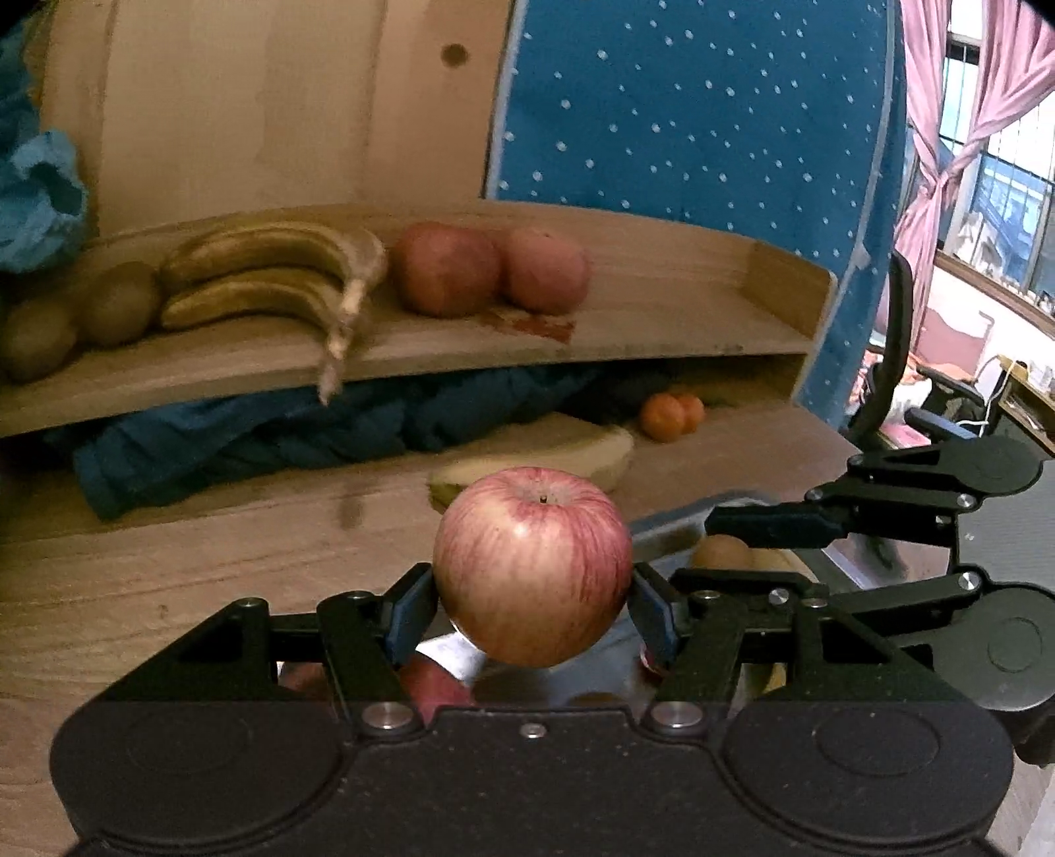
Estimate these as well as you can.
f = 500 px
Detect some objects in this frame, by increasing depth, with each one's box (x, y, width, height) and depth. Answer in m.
1. metal tray: [418, 493, 442, 224]; 0.191 m
2. dark blue cloth: [46, 366, 554, 154]; 0.204 m
3. yellow banana: [159, 222, 228, 182]; 0.241 m
4. yellow banana: [160, 268, 181, 64]; 0.252 m
5. yellow banana: [428, 427, 206, 81]; 0.271 m
6. small orange: [639, 393, 47, 50]; 0.331 m
7. small orange: [677, 394, 28, 39]; 0.347 m
8. blue dotted curtain: [489, 0, 416, 424]; 0.356 m
9. black office chair: [843, 251, 70, 198]; 0.780 m

